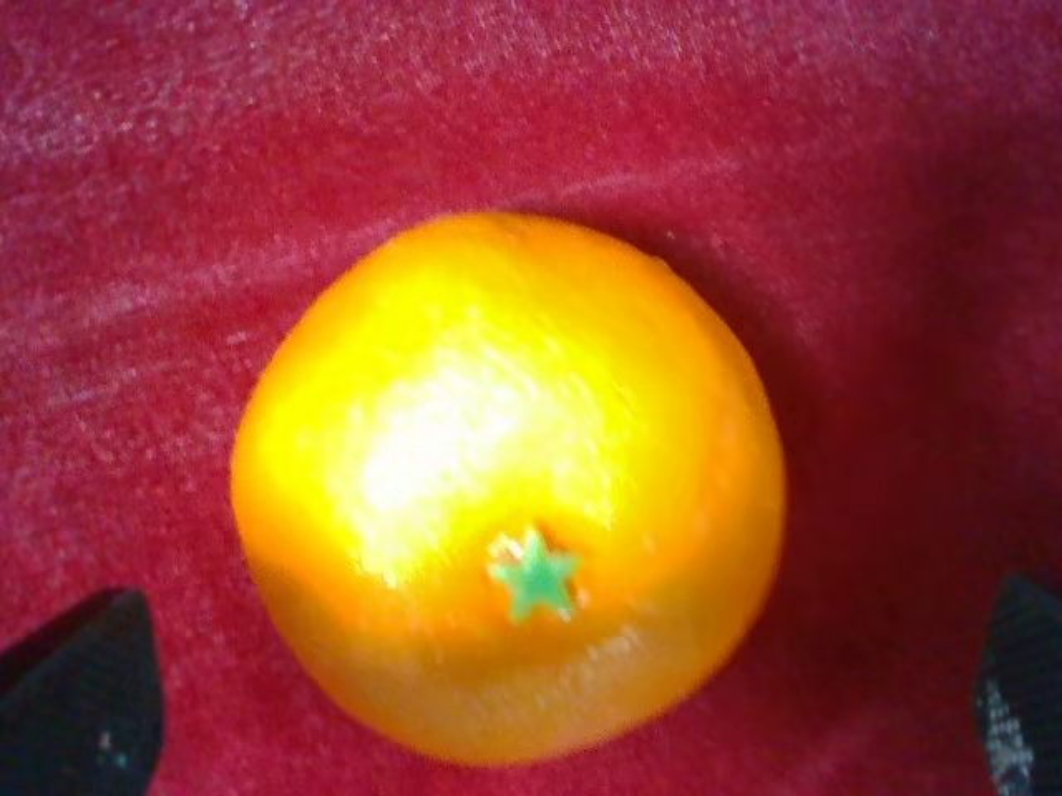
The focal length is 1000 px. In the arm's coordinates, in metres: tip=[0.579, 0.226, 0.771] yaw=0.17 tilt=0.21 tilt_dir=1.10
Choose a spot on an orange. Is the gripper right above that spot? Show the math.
Orange: pixel (506, 456)
Where the gripper would land: (568, 649)
Offset right in the image ≈ -0.007 m
Offset up in the image ≈ 0.026 m
Image right, in the arm's axes = (cos(yaw), sin(yaw)) = (cos(0.17), sin(0.17)) = (0.986, 0.169)
Image up, in the arm's axes = (-sin(yaw), cos(yaw)) = (-0.169, 0.986)
Move = offset right × image right + offset up × image up = -0.007 × (0.986, 0.169) + 0.026 × (-0.169, 0.986) = (-0.011, 0.024) m
Goal = tip + move = (0.579, 0.226) + (-0.011, 0.024) = (0.568, 0.250) m
Distance to move = √((-0.011)² + 0.024²) = 0.026 m
Lined up (within 0.02 m)? 0.026 ≥ 0.02, so no
